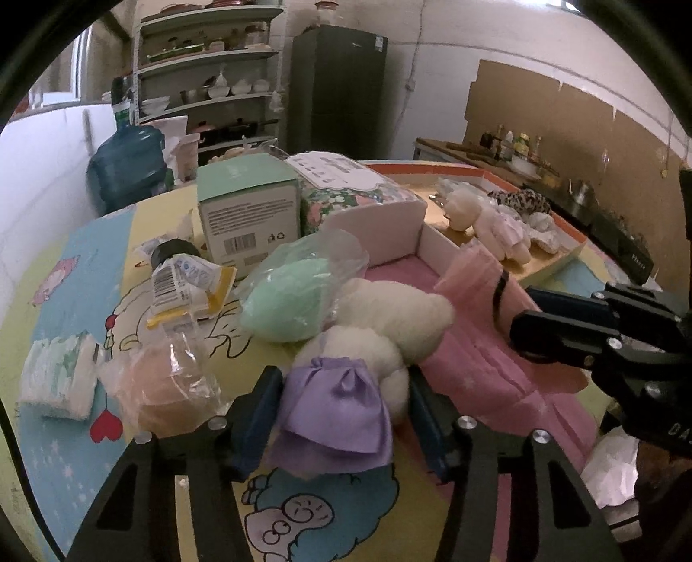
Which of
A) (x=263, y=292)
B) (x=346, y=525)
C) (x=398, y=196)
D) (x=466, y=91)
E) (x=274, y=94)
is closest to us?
(x=346, y=525)

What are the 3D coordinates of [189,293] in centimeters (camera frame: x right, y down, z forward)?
(-8.8, -0.5, 13.4)

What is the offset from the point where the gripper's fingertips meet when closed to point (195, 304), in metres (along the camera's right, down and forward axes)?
(-0.085, -0.034, 0.006)

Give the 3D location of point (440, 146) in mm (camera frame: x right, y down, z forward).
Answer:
(451, -722, 1016)

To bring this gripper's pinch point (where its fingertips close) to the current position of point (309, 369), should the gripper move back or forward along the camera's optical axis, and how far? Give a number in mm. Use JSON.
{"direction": "back", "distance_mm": 32}

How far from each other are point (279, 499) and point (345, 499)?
0.028m

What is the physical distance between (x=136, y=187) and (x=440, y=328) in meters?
0.930

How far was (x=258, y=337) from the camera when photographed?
14.5 cm

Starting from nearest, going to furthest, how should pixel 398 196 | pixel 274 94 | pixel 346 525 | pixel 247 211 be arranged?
1. pixel 346 525
2. pixel 247 211
3. pixel 398 196
4. pixel 274 94

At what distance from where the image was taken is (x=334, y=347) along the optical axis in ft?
0.345

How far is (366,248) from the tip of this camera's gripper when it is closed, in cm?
8.7

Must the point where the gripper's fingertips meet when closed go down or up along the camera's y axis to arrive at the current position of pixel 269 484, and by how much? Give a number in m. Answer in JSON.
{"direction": "down", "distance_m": 0.044}

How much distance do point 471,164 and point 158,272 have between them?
1127 millimetres

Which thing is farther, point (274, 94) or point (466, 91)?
point (274, 94)

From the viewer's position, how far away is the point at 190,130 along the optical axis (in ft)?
4.384

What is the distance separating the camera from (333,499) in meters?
0.090

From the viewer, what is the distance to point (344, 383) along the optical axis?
0.298 feet

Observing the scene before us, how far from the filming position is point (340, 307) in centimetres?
11.9

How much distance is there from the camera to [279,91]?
4.407 ft

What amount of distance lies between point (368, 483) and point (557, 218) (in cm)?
42.9

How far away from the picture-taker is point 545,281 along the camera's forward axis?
0.691 feet

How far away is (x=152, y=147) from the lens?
22.40 inches

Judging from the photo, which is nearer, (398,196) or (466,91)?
(398,196)

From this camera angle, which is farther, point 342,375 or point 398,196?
point 398,196

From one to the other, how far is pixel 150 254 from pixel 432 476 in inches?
8.68

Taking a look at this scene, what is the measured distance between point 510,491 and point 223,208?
22.0 centimetres

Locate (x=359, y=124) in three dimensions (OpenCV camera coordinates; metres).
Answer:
(0.117, -1.322, 1.656)
